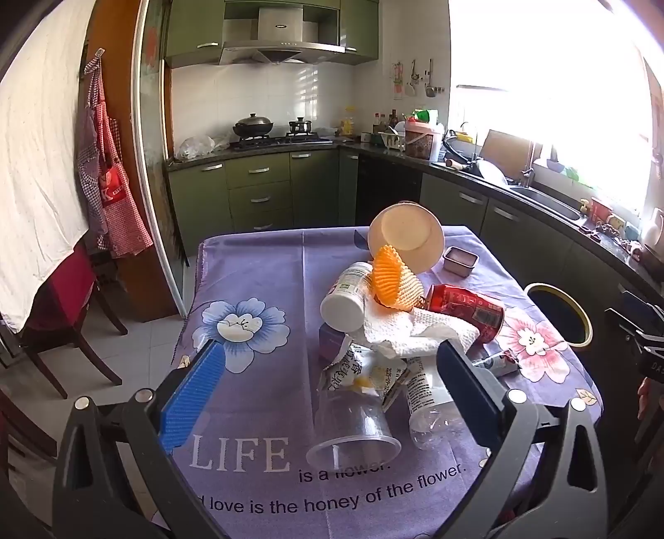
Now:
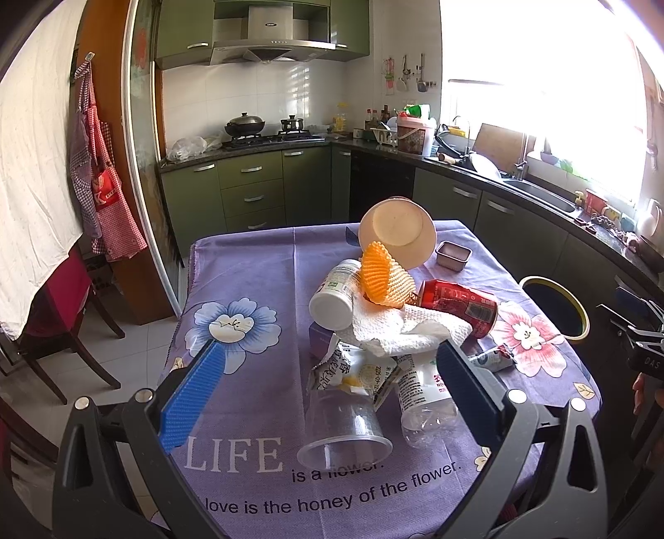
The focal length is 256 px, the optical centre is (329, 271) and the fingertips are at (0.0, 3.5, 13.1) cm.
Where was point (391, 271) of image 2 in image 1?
[401, 275]
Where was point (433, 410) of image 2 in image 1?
[441, 412]
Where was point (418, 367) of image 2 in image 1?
[427, 369]
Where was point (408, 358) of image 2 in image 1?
[417, 361]
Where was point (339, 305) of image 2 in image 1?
[351, 307]
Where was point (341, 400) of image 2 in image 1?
[351, 401]
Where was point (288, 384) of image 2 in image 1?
[296, 385]
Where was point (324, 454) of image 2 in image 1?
[332, 454]
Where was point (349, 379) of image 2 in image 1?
[360, 379]
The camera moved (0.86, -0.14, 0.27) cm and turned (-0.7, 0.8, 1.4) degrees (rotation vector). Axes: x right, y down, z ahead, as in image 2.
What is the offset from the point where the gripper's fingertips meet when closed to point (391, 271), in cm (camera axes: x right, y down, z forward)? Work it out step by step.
Match in image 1: (401, 275)
Lens distortion: small
Without the rotation = (401, 275) rotated by (0.7, -0.8, -1.4) degrees = (397, 270)
Shift in x = 397 - 391 = 6 px, too small to triangulate
Estimated depth ≈ 26.3 cm
Right of the camera = (x - centre x) × depth / focal length = (391 - 329) × 26.3 / 256 = 6.4 cm
Down from the camera = (y - centre y) × depth / focal length = (271 - 271) × 26.3 / 256 = 0.0 cm
Offset = (right, down, depth) - fingertips = (6.4, 0.0, 26.3) - (0.0, 3.5, 13.1) = (6.4, -3.5, 13.2) cm
Would closing now pinch that exact spot? no
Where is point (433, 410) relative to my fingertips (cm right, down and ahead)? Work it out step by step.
Match in image 1: (441, 412)
Lens distortion: too large to triangulate
Estimated depth ≈ 18.1 cm
Right of the camera ≈ 8.8 cm
Down from the camera ≈ 11.8 cm
Offset = (right, down, depth) - fingertips = (8.8, 11.8, 18.1) - (0.0, 3.5, 13.1) = (8.8, 8.3, 5.0) cm
Would closing now pinch that exact spot? no
